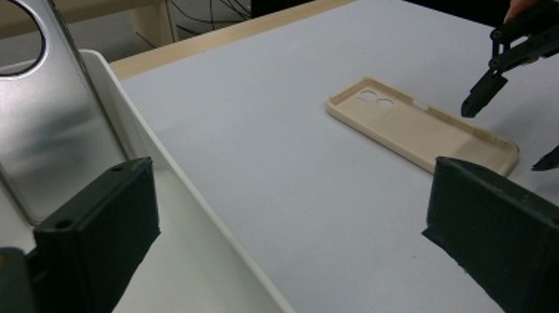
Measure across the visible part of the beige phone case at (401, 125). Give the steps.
Real size ≈ 17.2 cm
Edge pixels: (335, 95), (507, 173)
Apparent size = √((507 − 335)² + (173 − 95)²) = 189 px
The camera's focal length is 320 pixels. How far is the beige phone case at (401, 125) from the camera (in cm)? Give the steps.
Distance = focal length × real size / apparent size = 320 × 17.2 / 189 = 29.1 cm
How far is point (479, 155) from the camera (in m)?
0.29
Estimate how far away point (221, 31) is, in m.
0.55
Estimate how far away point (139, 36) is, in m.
2.07
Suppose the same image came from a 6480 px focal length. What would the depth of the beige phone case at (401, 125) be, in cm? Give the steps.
Distance = focal length × real size / apparent size = 6480 × 17.2 / 189 = 589.7 cm
